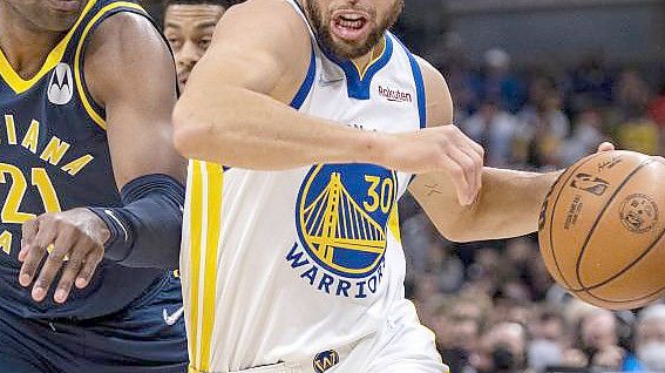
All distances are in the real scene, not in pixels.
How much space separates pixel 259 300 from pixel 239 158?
1.82 ft

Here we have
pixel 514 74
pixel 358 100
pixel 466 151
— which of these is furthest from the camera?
pixel 514 74

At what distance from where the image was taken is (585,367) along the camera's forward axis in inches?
349

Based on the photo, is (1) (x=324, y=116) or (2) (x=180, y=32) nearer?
(1) (x=324, y=116)

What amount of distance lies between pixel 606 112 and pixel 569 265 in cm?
1293

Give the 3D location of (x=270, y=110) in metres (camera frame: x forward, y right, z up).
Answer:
(3.19, -0.14, 0.17)

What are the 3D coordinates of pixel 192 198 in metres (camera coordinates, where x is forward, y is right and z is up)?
(3.72, -0.36, -0.03)

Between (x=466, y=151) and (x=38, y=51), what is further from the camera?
(x=38, y=51)

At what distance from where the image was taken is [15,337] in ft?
13.1

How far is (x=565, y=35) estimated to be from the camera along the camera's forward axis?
18711mm

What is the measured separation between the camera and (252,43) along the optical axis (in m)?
3.39

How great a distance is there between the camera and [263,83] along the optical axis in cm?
332

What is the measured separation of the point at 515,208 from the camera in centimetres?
405

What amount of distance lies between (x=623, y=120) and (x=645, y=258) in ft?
42.2

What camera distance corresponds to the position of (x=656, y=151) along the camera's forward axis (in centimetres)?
1523

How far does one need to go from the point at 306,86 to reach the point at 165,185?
0.47m

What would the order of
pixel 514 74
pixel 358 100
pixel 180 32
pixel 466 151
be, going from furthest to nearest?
pixel 514 74
pixel 180 32
pixel 358 100
pixel 466 151

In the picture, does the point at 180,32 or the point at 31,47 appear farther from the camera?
the point at 180,32

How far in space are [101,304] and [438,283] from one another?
31.3 feet

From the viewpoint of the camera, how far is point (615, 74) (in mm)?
17823

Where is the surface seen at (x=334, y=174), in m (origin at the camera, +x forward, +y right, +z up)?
(3.63, 0.01, 0.03)

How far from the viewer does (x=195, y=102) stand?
3.21 m

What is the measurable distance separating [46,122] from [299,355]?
98 cm
